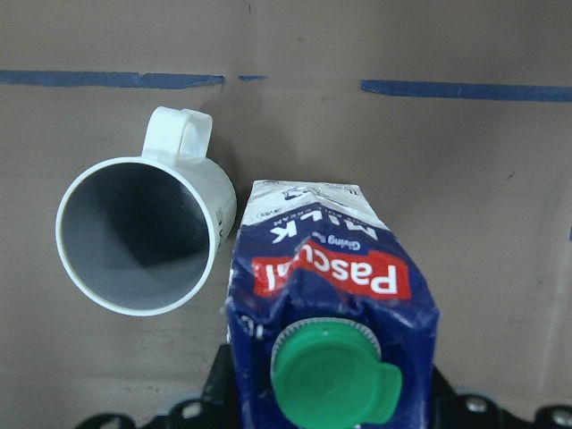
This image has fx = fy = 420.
I need to know which of the point at (162, 21) and the point at (403, 307) is farther from the camera.
Answer: the point at (162, 21)
I need to know which of the point at (388, 290) and the point at (28, 37) is farther from the camera.
Answer: the point at (28, 37)
distance camera the point at (79, 411)
Answer: roughly 34.7 cm
The point at (457, 228): less than 75 cm from camera?
Answer: yes
Looking at this photo, what's the depth of the point at (559, 264)?
Answer: roughly 30.7 cm
